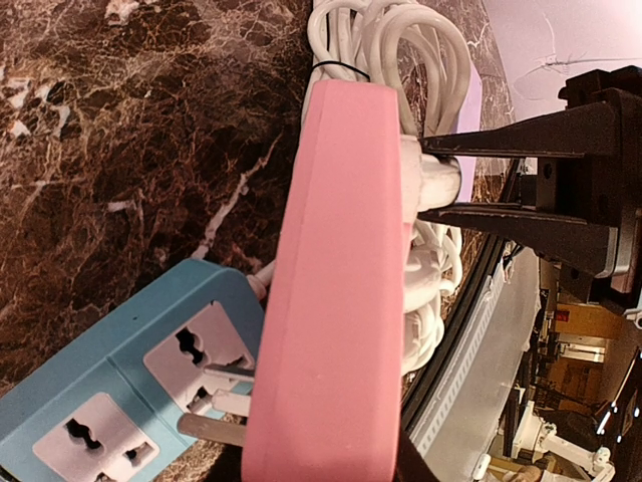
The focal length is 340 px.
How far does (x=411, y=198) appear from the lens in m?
0.10

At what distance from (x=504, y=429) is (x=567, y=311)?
4.16 m

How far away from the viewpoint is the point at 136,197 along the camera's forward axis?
4.71 inches

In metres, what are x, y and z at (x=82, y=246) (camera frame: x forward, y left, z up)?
(0.105, 0.083, -0.002)

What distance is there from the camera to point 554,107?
56.0cm

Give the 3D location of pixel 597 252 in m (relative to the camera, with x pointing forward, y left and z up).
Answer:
(0.093, -0.102, -0.004)

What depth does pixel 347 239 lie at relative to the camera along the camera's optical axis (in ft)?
0.26

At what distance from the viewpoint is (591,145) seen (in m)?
0.09

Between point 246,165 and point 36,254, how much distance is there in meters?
0.10

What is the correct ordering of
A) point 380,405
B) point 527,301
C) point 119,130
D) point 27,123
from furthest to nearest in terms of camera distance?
point 527,301, point 119,130, point 27,123, point 380,405

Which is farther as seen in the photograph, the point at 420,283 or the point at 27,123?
the point at 420,283

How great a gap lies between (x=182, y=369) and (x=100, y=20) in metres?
0.14

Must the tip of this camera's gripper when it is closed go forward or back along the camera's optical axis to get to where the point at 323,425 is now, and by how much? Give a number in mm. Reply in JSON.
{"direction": "back", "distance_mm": 34}

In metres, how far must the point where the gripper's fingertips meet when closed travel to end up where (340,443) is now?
0.04

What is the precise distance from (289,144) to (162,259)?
8.6 cm

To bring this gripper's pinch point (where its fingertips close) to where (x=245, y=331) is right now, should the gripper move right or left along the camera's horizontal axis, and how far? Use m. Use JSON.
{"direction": "left", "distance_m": 0.027}

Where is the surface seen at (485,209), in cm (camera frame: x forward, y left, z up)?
(12.2, -6.7, 1.3)

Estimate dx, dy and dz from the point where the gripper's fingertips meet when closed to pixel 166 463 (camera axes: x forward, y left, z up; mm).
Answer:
(7, 55, -26)

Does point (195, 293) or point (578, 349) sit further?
point (578, 349)

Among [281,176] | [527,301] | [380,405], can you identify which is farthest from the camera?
[527,301]

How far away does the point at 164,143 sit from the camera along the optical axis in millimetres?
125

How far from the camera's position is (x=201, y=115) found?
136mm

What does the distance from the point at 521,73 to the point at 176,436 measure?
0.77 metres

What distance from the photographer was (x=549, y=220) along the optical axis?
102mm

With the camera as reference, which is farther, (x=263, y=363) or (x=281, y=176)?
(x=281, y=176)

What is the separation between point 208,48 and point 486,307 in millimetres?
441

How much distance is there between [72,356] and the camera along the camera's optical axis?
0.299ft
